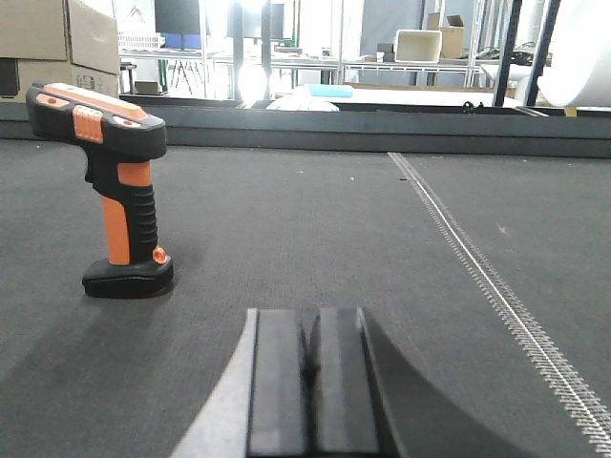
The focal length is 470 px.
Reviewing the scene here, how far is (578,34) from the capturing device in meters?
1.447

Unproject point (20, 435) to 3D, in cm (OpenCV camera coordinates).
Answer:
(-16.3, 12.8, 27.4)

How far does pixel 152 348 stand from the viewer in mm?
354

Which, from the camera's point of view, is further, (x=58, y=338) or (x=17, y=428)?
(x=58, y=338)

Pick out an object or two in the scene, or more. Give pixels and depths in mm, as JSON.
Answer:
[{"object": "scanner gun", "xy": [122, 191], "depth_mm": 400}]

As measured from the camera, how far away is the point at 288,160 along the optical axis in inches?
35.99

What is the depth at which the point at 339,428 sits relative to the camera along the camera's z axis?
7.7cm

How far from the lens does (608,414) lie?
307 mm

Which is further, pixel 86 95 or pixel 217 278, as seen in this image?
pixel 217 278

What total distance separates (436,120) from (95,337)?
2.679 ft

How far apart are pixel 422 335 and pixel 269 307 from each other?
13.0 cm

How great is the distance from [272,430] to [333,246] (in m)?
0.468

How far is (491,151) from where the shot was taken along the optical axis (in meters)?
1.005

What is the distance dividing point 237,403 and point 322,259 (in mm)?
429

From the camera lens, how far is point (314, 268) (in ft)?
1.600

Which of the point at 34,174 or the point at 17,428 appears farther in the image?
the point at 34,174

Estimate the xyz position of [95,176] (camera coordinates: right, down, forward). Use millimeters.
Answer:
(-172, -30, 395)

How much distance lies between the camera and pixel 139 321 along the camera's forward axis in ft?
1.278
